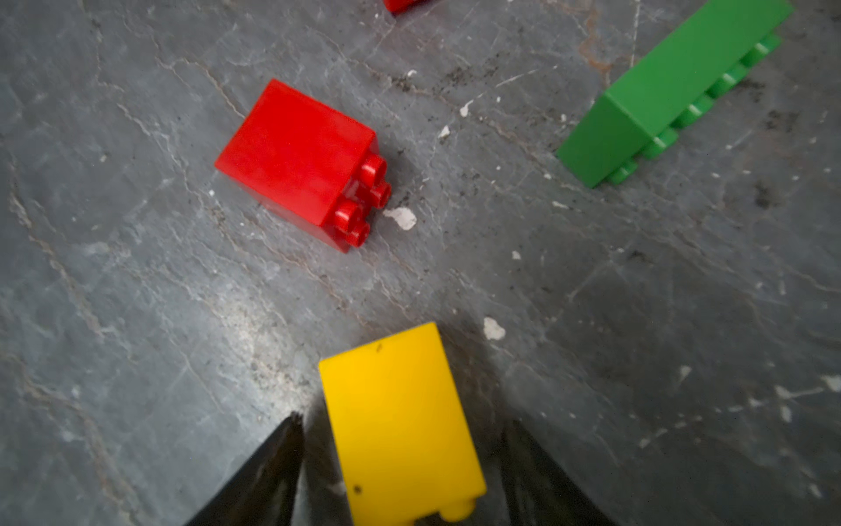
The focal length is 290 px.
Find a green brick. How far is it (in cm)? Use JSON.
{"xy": [673, 87], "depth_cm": 8.7}
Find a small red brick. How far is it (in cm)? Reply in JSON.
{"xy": [296, 158], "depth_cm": 8.6}
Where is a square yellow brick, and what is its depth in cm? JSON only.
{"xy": [400, 423], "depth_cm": 7.3}
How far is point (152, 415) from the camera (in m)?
0.104
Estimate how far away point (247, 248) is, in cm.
11.5
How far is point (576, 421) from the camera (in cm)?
9.8
